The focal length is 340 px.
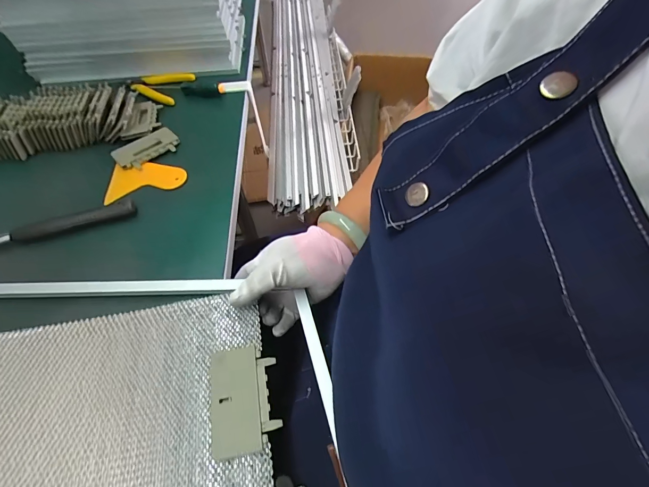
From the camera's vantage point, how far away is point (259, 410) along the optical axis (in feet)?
0.952

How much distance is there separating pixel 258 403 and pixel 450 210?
0.742 ft

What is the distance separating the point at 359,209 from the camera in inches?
13.62

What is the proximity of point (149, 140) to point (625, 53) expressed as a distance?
1.691 ft

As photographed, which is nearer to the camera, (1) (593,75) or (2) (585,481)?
(2) (585,481)

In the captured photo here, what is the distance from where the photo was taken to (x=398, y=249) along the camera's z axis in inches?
7.74

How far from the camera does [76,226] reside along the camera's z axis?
404 millimetres

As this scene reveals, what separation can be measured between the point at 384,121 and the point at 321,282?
33.66 inches

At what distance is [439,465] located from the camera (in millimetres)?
143

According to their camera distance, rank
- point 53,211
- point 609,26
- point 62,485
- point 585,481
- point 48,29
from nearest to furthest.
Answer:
point 585,481 < point 609,26 < point 62,485 < point 53,211 < point 48,29

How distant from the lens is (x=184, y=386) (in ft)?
1.009

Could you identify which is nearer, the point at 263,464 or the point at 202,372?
the point at 263,464

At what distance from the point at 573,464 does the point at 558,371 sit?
0.093ft

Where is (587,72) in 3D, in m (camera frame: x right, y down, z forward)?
(0.115, -0.075, 0.150)

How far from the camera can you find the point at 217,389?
29.8 centimetres

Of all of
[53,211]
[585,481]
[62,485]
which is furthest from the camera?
[53,211]

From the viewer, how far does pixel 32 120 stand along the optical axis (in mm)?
461

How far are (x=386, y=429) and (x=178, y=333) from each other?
228mm

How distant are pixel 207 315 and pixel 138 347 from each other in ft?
0.225

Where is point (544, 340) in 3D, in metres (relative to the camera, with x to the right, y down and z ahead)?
(0.083, 0.037, 0.129)

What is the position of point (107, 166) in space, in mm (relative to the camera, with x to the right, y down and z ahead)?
(-299, -106, 471)

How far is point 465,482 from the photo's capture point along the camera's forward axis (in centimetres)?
13.1

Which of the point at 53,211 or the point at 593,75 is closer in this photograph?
the point at 593,75
